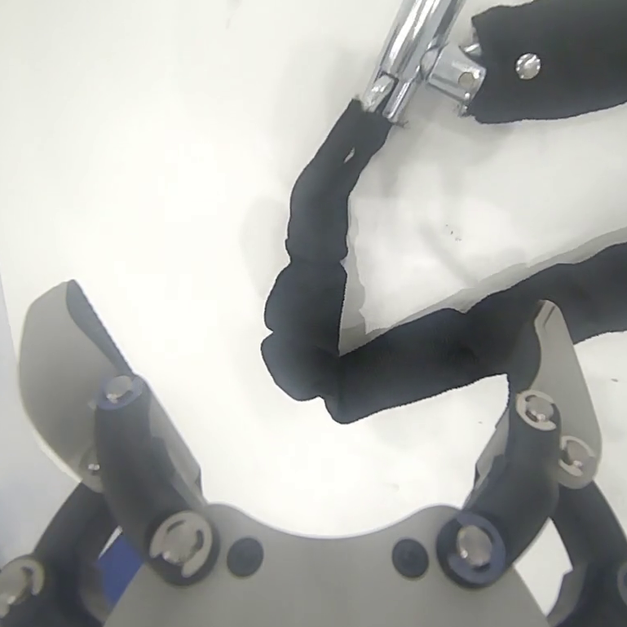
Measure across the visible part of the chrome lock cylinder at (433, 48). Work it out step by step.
Physical span ≈ 3.6 cm
Endpoints: (390, 28), (484, 72)
Apparent span = √((484 − 390)² + (72 − 28)²) = 104 px
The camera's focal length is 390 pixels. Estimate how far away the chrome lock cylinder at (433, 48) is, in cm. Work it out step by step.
Depth = focal length × physical span ÷ apparent span = 390 × 3.6 ÷ 104 = 13.5 cm
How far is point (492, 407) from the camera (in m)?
0.199
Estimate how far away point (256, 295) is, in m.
0.228
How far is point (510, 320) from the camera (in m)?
0.157
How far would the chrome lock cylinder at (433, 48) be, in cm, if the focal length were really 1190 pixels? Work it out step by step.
Depth = focal length × physical span ÷ apparent span = 1190 × 3.6 ÷ 104 = 41.2 cm
